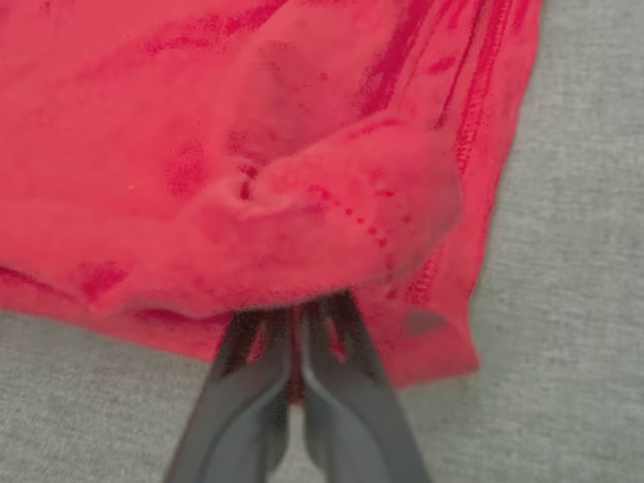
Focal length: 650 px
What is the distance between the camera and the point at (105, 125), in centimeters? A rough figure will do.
It's 21 centimeters away.
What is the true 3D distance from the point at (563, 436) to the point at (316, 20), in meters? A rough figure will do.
Roughly 0.14 meters in a straight line.
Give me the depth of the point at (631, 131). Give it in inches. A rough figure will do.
Around 7 inches.
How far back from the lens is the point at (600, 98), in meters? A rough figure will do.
Roughly 0.19 meters from the viewpoint.
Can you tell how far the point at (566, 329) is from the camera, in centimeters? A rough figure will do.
It's roughly 16 centimeters from the lens.
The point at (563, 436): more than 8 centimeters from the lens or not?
Yes.
